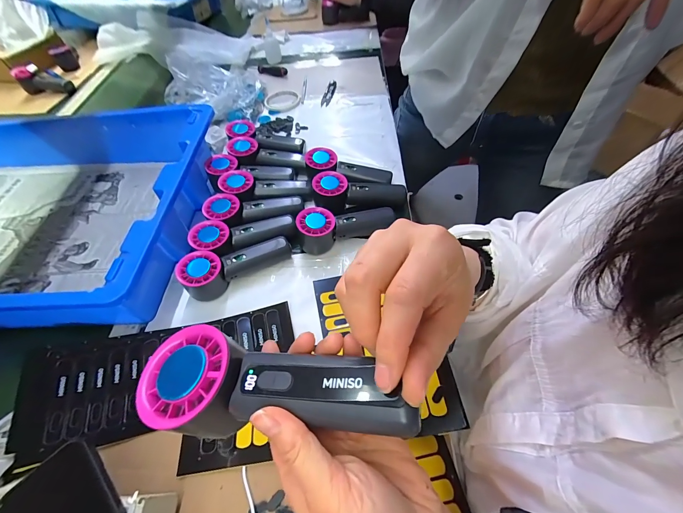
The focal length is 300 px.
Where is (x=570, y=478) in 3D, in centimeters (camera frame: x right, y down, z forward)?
(14.5, 14.0, 18.8)

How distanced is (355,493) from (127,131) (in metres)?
0.70

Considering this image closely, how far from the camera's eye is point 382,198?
49.9 cm

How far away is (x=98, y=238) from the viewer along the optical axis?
62.8 cm

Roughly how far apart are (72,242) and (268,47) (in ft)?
2.22

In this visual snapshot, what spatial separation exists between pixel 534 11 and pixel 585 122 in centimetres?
17.2

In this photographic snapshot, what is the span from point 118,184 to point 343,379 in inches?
27.58

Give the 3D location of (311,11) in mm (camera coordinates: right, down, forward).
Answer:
(-95, -778, 947)

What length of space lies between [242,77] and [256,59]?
0.25 metres

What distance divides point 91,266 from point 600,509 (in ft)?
2.67

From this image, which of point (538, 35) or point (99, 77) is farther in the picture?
point (99, 77)

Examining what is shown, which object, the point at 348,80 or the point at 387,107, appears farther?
the point at 348,80

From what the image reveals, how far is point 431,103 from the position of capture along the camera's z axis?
19.26 inches

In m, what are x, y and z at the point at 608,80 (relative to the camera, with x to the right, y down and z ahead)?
(0.341, -0.226, 0.381)

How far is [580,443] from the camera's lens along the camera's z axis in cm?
19.4

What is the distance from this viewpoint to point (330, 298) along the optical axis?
42.1 centimetres

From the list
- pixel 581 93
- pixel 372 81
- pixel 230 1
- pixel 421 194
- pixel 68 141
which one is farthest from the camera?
pixel 230 1

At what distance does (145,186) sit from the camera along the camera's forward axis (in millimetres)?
643

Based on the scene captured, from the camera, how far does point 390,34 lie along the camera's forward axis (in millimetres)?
994

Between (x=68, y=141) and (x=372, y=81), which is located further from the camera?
(x=372, y=81)

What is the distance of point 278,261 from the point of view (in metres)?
0.45

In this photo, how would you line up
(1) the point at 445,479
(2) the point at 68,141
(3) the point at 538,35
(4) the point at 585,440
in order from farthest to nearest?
(2) the point at 68,141
(3) the point at 538,35
(1) the point at 445,479
(4) the point at 585,440

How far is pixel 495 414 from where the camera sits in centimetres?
25.7
